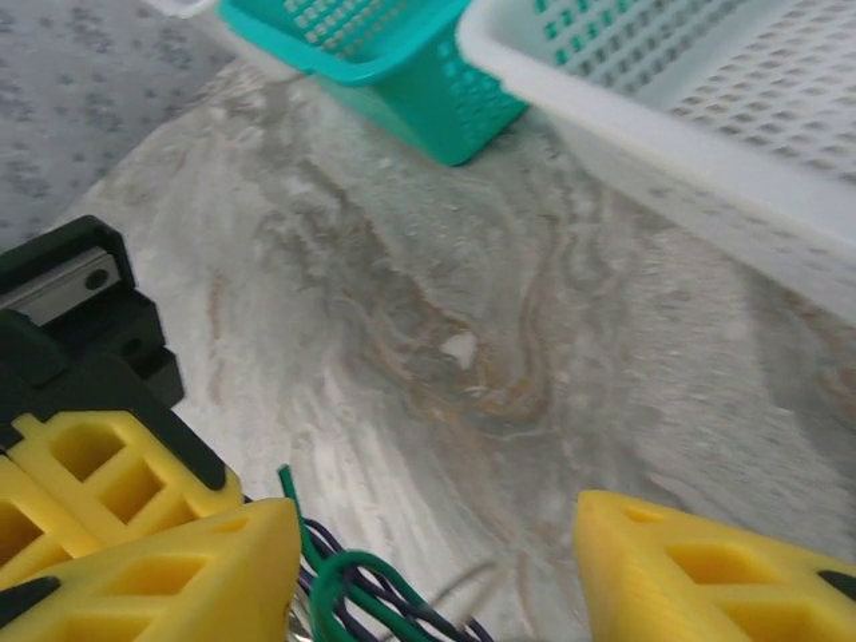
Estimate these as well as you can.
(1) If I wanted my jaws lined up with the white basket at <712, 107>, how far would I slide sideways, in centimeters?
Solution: Right: 15.3 cm.
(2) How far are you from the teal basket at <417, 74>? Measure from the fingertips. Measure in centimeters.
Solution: ~23.8 cm.
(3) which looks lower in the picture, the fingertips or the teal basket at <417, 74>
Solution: The fingertips.
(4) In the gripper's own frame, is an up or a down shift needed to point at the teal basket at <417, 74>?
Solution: Up.
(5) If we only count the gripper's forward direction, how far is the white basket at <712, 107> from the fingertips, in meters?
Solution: ~0.234 m.
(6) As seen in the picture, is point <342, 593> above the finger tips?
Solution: No.
